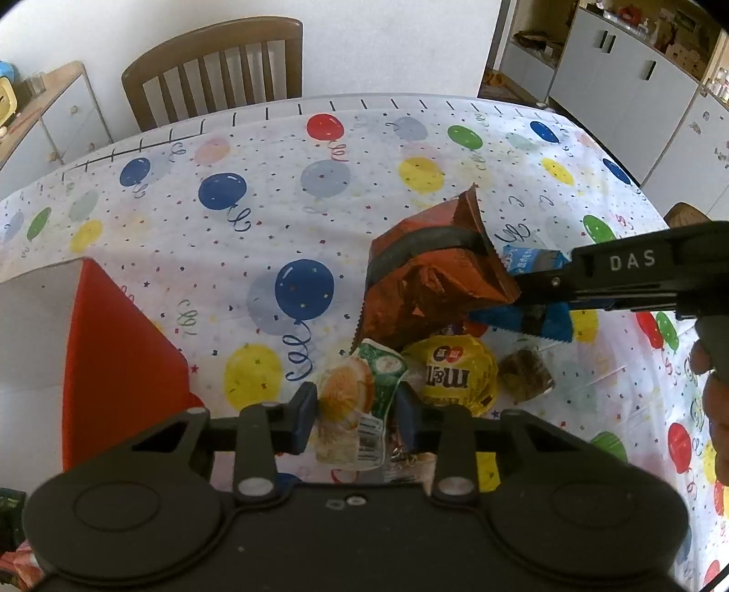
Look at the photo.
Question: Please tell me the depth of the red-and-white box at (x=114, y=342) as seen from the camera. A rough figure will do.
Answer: 4 inches

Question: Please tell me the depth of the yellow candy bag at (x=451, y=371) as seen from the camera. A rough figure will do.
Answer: 6 inches

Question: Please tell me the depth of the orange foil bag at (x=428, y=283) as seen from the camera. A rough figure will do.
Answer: 6 inches

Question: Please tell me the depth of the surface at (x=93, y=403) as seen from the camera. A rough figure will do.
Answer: 3 inches

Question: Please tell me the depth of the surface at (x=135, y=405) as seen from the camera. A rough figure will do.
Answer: 4 inches

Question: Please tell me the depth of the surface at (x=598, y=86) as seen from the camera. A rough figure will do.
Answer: 52 inches

